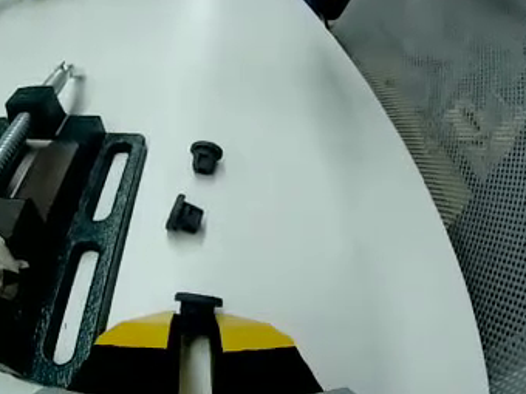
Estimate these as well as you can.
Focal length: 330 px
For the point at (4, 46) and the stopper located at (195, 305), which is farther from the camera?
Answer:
the point at (4, 46)
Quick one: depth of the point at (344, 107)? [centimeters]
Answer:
25.8 cm
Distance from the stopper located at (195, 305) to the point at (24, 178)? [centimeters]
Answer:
10.6 cm
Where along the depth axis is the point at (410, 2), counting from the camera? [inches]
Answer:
10.9 in
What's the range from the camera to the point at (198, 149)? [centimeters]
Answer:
18.2 cm
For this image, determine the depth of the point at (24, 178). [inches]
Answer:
5.2 in
